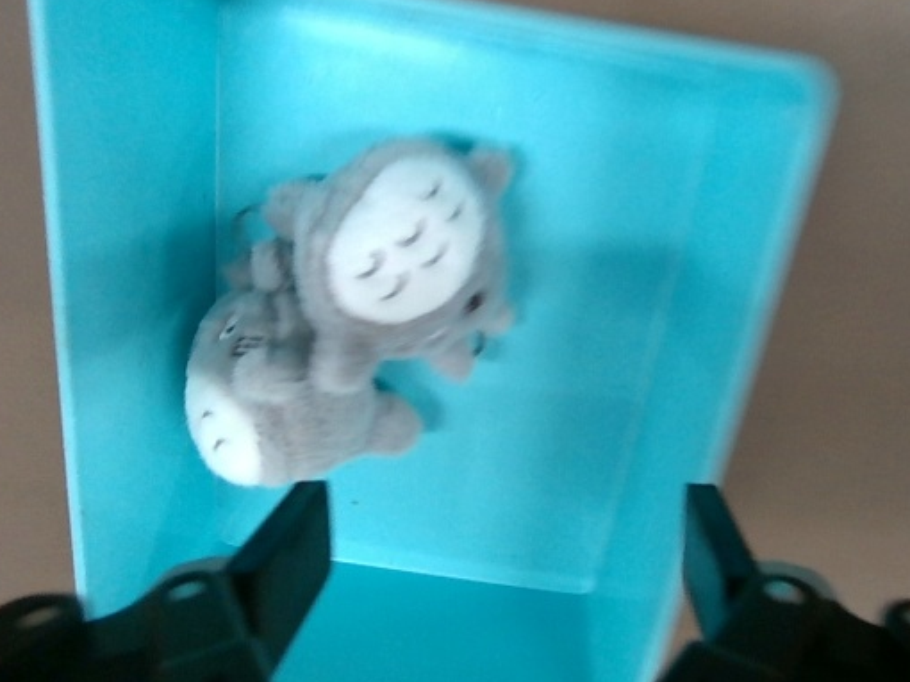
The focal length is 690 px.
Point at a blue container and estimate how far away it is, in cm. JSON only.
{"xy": [505, 556], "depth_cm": 39.7}
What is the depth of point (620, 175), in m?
0.323
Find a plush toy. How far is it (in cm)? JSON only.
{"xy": [395, 236], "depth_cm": 26.7}
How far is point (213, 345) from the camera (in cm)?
29.6
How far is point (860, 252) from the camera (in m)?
0.336
